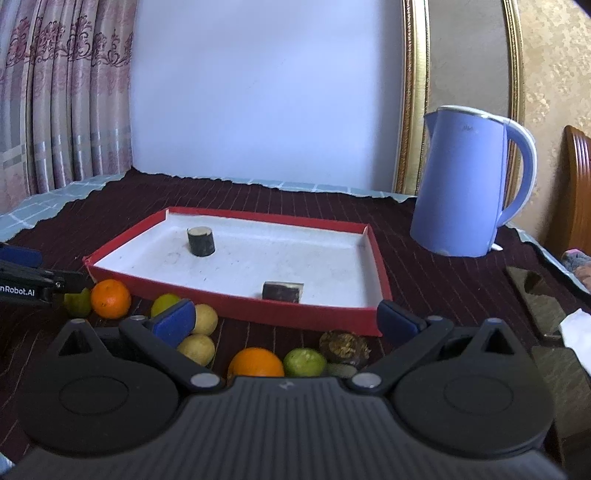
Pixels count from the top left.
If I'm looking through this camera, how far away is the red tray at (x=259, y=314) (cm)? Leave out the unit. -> 22.6
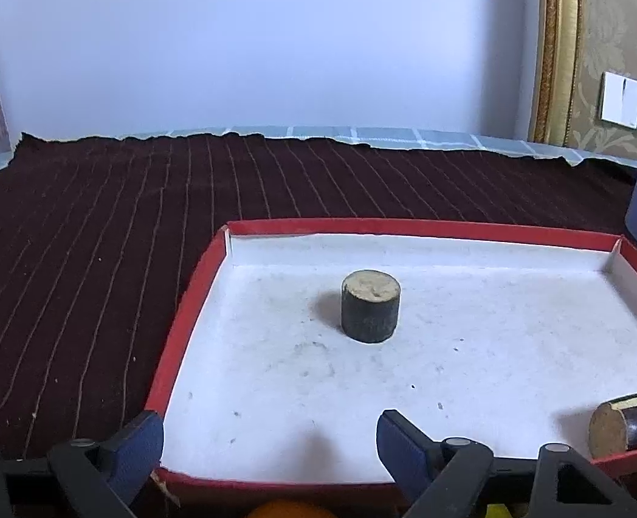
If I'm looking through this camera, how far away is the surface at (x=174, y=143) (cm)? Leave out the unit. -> 57.2
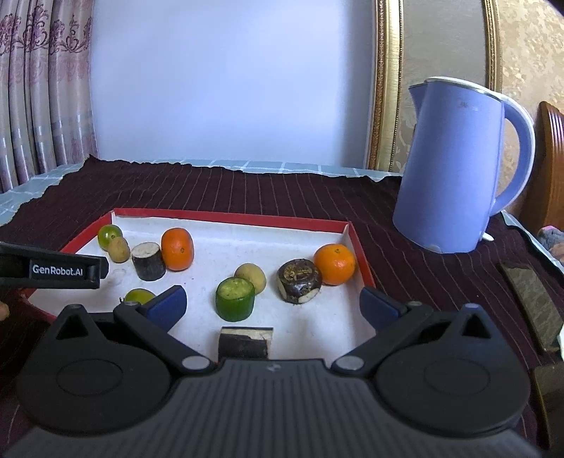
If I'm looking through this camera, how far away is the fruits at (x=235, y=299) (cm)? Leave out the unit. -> 19.3
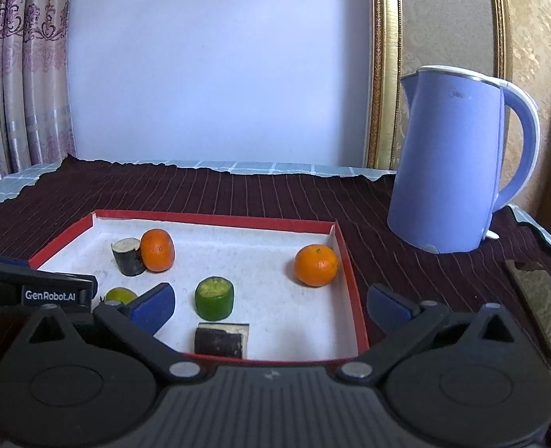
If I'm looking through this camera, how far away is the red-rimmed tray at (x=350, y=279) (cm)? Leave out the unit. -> 23.9
